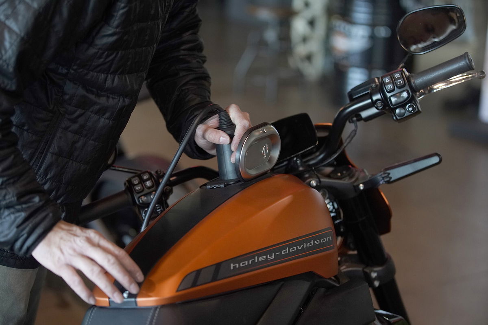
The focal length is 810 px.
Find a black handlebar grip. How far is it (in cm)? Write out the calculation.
Pixel: (442, 71)
Endpoints: (412, 84), (472, 59)
Size in pixels = √((472 − 412)² + (84 − 59)²) = 65 px
Actual size ≈ 12.9 cm
Depth = focal length × actual size / size in pixels = 810 × 12.9 / 65 = 160.8 cm
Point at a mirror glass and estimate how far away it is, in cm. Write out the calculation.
Pixel: (430, 27)
Endpoints: (398, 39), (463, 16)
Size in pixels = √((463 − 398)² + (39 − 16)²) = 69 px
Actual size ≈ 14.2 cm
Depth = focal length × actual size / size in pixels = 810 × 14.2 / 69 = 166.7 cm
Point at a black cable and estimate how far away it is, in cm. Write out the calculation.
Pixel: (175, 162)
Endpoints: (139, 231), (210, 105)
Size in pixels = √((210 − 139)² + (231 − 105)²) = 145 px
Actual size ≈ 28.8 cm
Depth = focal length × actual size / size in pixels = 810 × 28.8 / 145 = 160.9 cm
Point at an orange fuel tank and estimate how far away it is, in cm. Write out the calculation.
Pixel: (232, 241)
Endpoints: (94, 291), (328, 215)
Size in pixels = √((328 − 94)² + (291 − 215)²) = 246 px
Actual size ≈ 44.9 cm
Depth = focal length × actual size / size in pixels = 810 × 44.9 / 246 = 147.8 cm
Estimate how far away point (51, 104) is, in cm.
151.2
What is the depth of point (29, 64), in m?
1.378
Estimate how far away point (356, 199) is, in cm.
175.0
